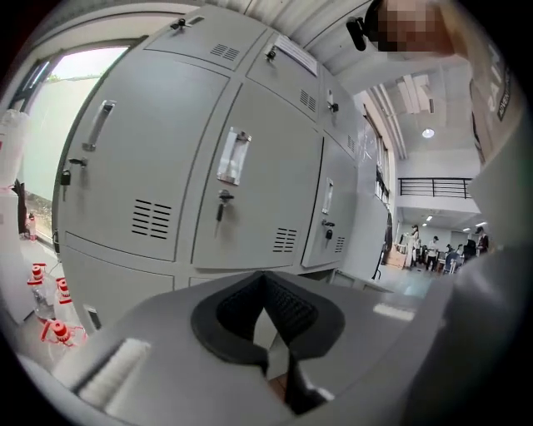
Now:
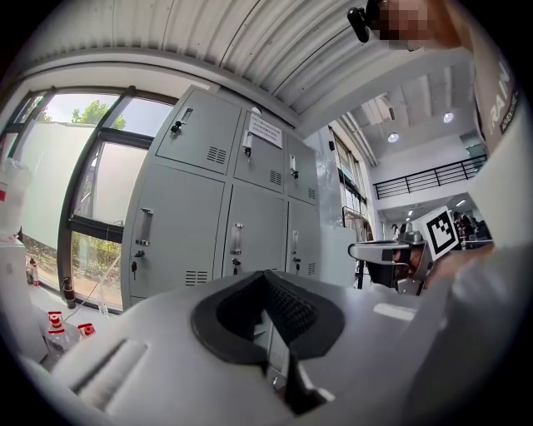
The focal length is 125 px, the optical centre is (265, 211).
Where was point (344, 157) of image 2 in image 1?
[374, 141]
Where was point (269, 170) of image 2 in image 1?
[299, 89]
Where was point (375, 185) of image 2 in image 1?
[400, 180]
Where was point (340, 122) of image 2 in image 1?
[374, 101]
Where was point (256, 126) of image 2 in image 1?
[284, 45]
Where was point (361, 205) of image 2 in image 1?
[383, 197]
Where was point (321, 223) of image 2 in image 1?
[359, 188]
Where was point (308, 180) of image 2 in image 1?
[348, 126]
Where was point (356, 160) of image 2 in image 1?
[386, 148]
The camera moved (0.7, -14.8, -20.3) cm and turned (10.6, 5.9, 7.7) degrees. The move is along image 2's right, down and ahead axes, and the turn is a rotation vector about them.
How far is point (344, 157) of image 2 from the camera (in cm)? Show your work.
Match in image 1: (374, 141)
Lens distortion: too large to triangulate
Depth ≈ 417.1 cm
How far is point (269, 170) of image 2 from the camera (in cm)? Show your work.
Match in image 1: (299, 89)
Lens distortion: too large to triangulate
Depth ≈ 58.5 cm
